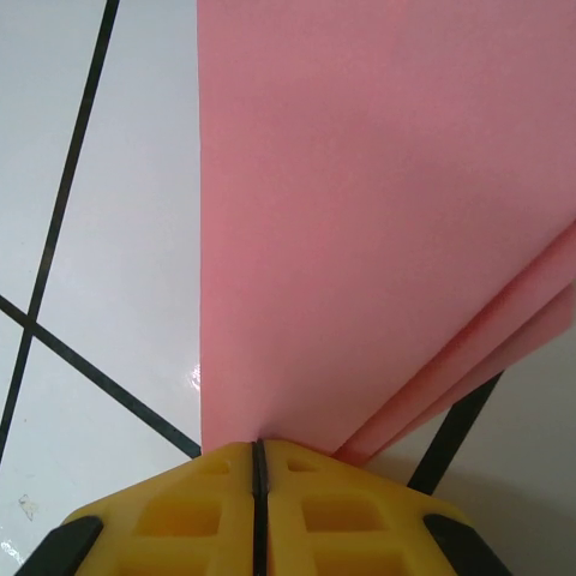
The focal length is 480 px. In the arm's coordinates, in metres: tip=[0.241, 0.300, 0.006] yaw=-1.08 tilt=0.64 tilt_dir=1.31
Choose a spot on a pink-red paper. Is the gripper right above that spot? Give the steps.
Pink-red paper: at (405, 153)
Spot straight below the gripper: (262, 468)
Error right in the picture: about 0.028 m
Error up in the picture: about 0.057 m
Picture right, in the arm's axes = (cos(yaw), sin(yaw)) = (cos(-1.08), sin(-1.08)) = (0.471, -0.882)
Picture up, in the arm's axes = (-sin(yaw), cos(yaw)) = (0.882, 0.471)
Move = error right * picture right + error up * picture up = 0.028 * (0.471, -0.882) + 0.057 * (0.882, 0.471) = (0.063, 0.002) m
Goal = tip + move = (0.241, 0.300) + (0.063, 0.002) = (0.304, 0.302) m
Length of the move = sqrt(0.063^2 + 0.002^2) = 0.063 m
Lined up (within 0.02 m)? 0.063 >= 0.02, so no
